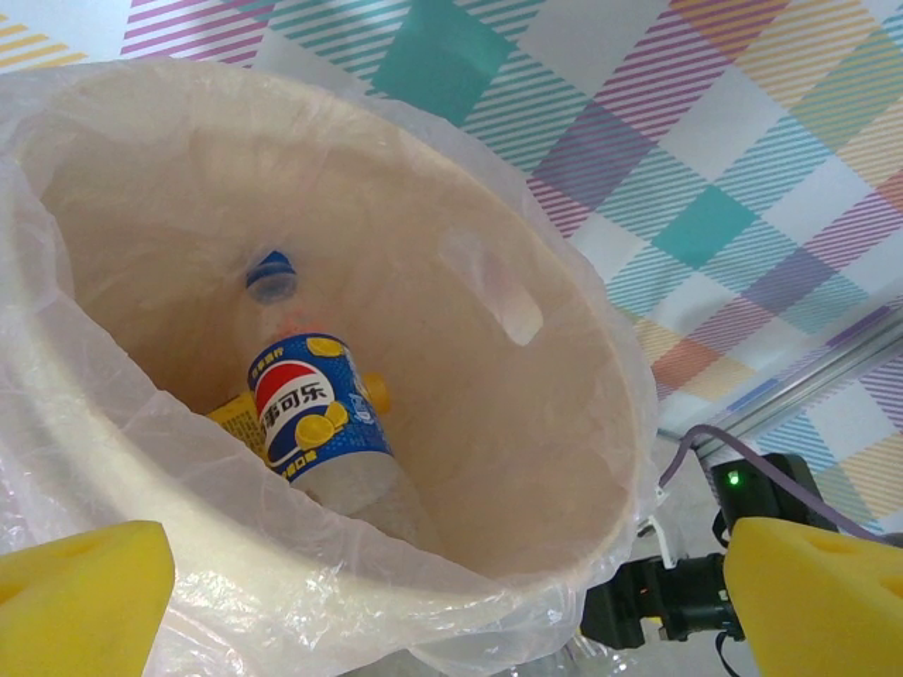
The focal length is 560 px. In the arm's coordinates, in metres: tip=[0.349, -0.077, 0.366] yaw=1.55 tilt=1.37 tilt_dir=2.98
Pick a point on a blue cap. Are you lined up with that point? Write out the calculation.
Blue cap: at (277, 264)
Where the gripper would land if lowered vertically: (295, 668)
Offset right in the picture ≈ -0.032 m
Offset up in the picture ≈ 0.250 m
Picture right, in the arm's axes = (cos(yaw), sin(yaw)) = (cos(1.55), sin(1.55)) = (0.021, 1.000)
Picture up, in the arm's axes = (-sin(yaw), cos(yaw)) = (-1.000, 0.021)
Move = offset right · picture right + offset up · picture up = -0.032 · (0.021, 1.000) + 0.250 · (-1.000, 0.021) = (-0.251, -0.027) m
Target = tip + move = (0.349, -0.077) + (-0.251, -0.027) = (0.098, -0.104) m
Length of the move = √((-0.251)² + (-0.027)²) = 0.252 m
Lined up (within 0.02 m)? 0.252 ≥ 0.02, so no
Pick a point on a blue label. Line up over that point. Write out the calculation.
Blue label: at (315, 409)
Where the gripper would land if lowered vertically: (295, 668)
Offset right in the picture ≈ 0.006 m
Offset up in the picture ≈ 0.127 m
Picture right, in the arm's axes = (cos(yaw), sin(yaw)) = (cos(1.55), sin(1.55)) = (0.021, 1.000)
Picture up, in the arm's axes = (-sin(yaw), cos(yaw)) = (-1.000, 0.021)
Move = offset right · picture right + offset up · picture up = 0.006 · (0.021, 1.000) + 0.127 · (-1.000, 0.021) = (-0.127, 0.009) m
Target = tip + move = (0.349, -0.077) + (-0.127, 0.009) = (0.222, -0.068) m
Length of the move = √((-0.127)² + 0.009²) = 0.127 m
Already lined up (within 0.02 m)? 0.127 ≥ 0.02, so no
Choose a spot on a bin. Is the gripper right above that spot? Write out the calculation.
Bin: at (155, 175)
Where the gripper would land if lowered vertically: (295, 668)
Offset right in the picture ≈ -0.102 m
Offset up in the picture ≈ 0.202 m
Picture right, in the arm's axes = (cos(yaw), sin(yaw)) = (cos(1.55), sin(1.55)) = (0.021, 1.000)
Picture up, in the arm's axes = (-sin(yaw), cos(yaw)) = (-1.000, 0.021)
Move = offset right · picture right + offset up · picture up = -0.102 · (0.021, 1.000) + 0.202 · (-1.000, 0.021) = (-0.204, -0.098) m
Target = tip + move = (0.349, -0.077) + (-0.204, -0.098) = (0.145, -0.175) m
Length of the move = √((-0.204)² + (-0.098)²) = 0.226 m
Lined up (within 0.02 m)? 0.226 ≥ 0.02, so no
